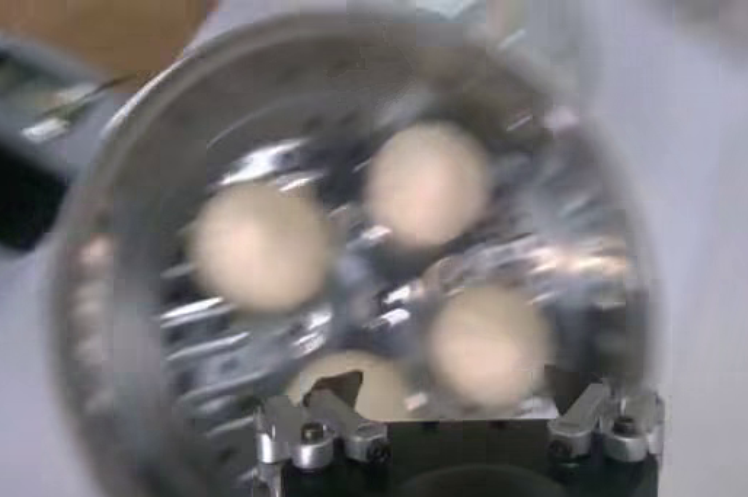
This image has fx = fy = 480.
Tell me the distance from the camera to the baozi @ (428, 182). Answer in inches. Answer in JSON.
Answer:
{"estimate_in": 11.6}
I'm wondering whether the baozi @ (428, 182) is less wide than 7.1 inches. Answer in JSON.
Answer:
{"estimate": true}
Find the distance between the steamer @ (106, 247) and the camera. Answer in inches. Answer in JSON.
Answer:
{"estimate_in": 9.1}
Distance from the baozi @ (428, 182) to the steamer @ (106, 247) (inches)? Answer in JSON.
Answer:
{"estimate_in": 6.8}
